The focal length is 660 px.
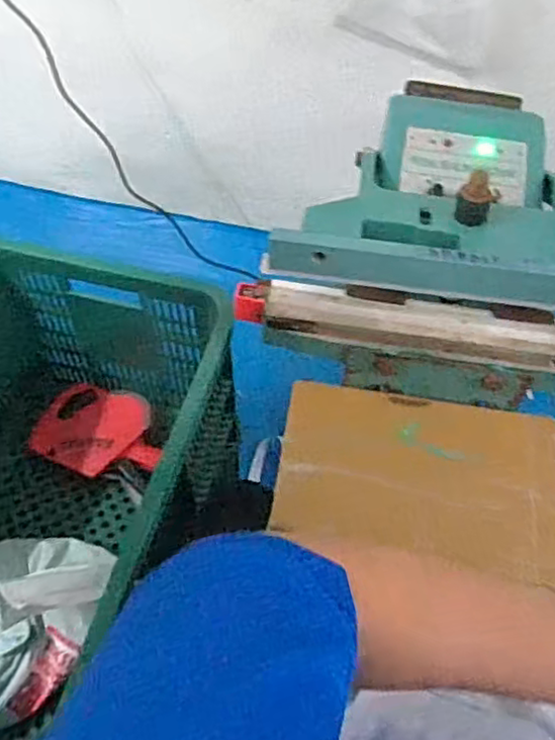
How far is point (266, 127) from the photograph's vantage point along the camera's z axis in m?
1.31

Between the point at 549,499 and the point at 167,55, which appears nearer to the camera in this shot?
the point at 549,499

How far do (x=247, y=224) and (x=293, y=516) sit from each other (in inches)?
39.96

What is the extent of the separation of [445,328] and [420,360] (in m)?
0.05

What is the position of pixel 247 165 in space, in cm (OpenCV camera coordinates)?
(-6.2, -45.1, 140.2)

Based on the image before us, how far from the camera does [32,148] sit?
1.58m

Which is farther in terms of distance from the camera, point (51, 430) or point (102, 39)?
point (102, 39)

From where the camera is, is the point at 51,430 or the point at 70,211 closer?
the point at 51,430

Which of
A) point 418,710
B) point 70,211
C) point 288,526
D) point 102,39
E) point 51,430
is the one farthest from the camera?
point 70,211

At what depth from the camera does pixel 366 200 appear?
604mm

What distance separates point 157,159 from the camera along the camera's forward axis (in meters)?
1.43

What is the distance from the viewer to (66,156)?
5.145 ft

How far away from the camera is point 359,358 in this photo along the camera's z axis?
652mm

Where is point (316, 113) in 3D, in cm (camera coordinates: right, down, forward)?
(8.0, -50.6, 123.8)

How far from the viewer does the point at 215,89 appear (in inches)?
50.20

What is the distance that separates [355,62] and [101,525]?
858 mm

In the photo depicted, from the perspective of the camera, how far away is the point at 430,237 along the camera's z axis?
0.58 m

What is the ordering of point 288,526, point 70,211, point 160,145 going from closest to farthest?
point 288,526, point 160,145, point 70,211

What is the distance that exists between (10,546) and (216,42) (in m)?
0.91

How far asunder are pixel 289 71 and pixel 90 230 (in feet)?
1.96

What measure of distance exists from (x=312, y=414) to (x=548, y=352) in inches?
9.53

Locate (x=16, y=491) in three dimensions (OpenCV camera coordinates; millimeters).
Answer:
(-343, 156, 946)

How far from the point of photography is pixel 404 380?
67.3 cm
